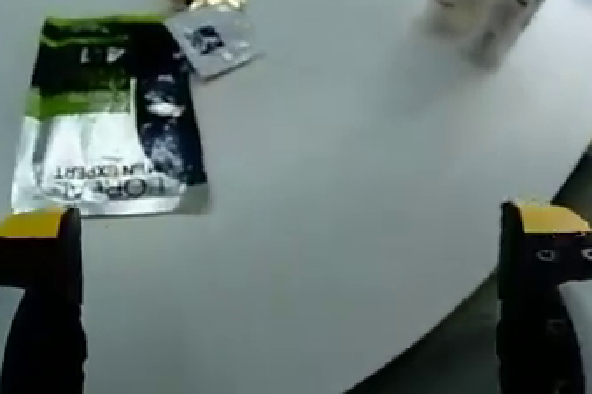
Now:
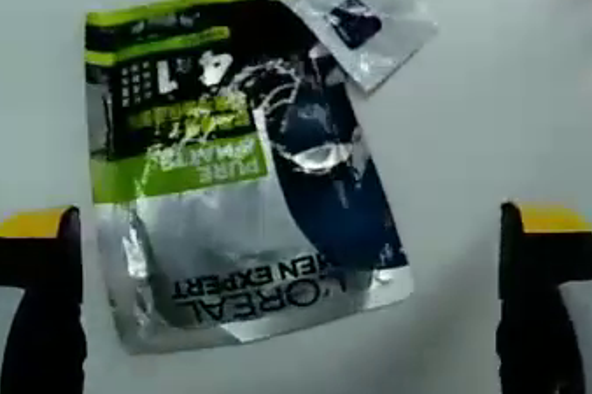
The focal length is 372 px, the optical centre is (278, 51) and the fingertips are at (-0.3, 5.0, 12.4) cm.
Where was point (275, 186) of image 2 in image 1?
[133, 120]
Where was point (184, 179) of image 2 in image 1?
[81, 108]
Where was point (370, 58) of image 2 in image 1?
[211, 61]
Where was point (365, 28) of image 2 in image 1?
[211, 44]
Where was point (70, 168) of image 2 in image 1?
[12, 97]
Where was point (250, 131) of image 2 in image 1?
[125, 89]
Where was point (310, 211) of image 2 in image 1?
[151, 138]
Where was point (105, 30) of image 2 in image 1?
[56, 27]
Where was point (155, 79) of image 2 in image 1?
[78, 56]
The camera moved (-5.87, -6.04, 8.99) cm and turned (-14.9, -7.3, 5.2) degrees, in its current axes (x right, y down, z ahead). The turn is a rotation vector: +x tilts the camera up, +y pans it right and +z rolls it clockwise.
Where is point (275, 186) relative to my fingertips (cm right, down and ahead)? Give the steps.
In image 1: (133, 120)
Lens distortion: small
With the camera's turn undone = (133, 120) rotated by (14.9, 7.3, -5.2) degrees = (190, 32)
Parallax in y = 32 - 186 = -154 px
Pixels from centre = 32 - 51 = -19 px
Depth = (focal length × move down - pixels from centre × move ahead) / parallax = (372 × (-6.04) - (-19) × 8.99) / (-154) = (-2246.88 - (-170.81)) / (-154) = -2076.07 / (-154) = 13.5 cm
Right of the camera ≈ -0.1 cm
Down from the camera ≈ 5.1 cm
From the fingertips = (right, down, depth) - fingertips = (-0.1, 5.1, 13.5) - (-0.3, 5.0, 12.4) = (0.2, 0.1, 1.1) cm
Would closing now pinch that exact spot? maybe
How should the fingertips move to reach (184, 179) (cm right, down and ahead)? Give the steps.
In image 1: (81, 108)
Lens distortion: large, but it mostly cancels out here
With the camera's turn undone = (81, 108) rotated by (14.9, 7.3, -5.2) degrees = (141, 25)
Parallax in y = 25 - 179 = -154 px
Pixels from centre = 25 - 51 = -26 px
Depth = (focal length × move down - pixels from centre × move ahead) / parallax = (372 × (-6.04) - (-26) × 8.99) / (-154) = (-2246.88 - (-233.74)) / (-154) = -2013.14 / (-154) = 13.1 cm
Right of the camera ≈ -3.5 cm
Down from the camera ≈ 4.8 cm
From the fingertips = (right, down, depth) - fingertips = (-3.5, 4.8, 13.1) - (-0.3, 5.0, 12.4) = (-3.2, -0.2, 0.7) cm
Would closing now pinch that exact spot? maybe
